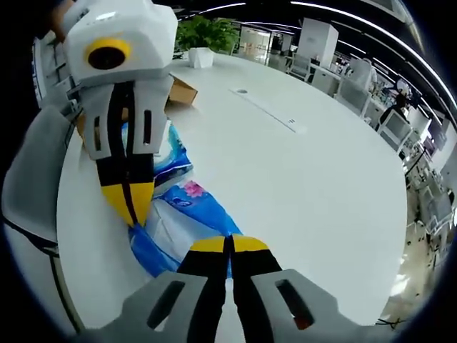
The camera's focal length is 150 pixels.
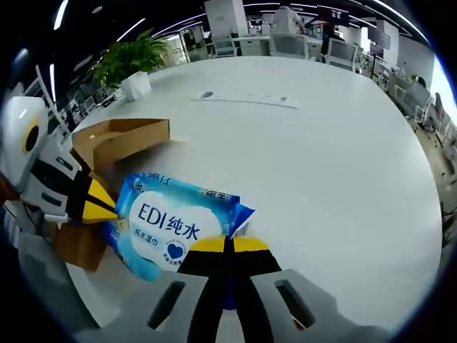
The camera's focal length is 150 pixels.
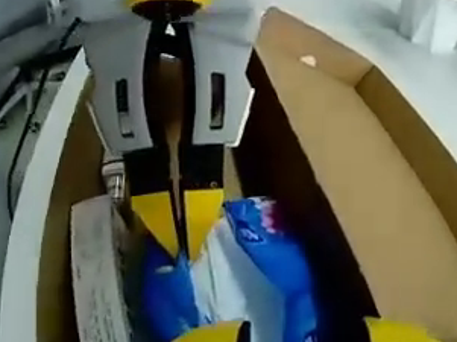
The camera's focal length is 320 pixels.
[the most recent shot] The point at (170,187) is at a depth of 0.161 m.
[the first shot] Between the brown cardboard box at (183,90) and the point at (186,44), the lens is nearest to the brown cardboard box at (183,90).
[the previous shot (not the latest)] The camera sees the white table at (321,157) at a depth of 0.196 m.
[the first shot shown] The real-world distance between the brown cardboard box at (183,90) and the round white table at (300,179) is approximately 0.313 m.
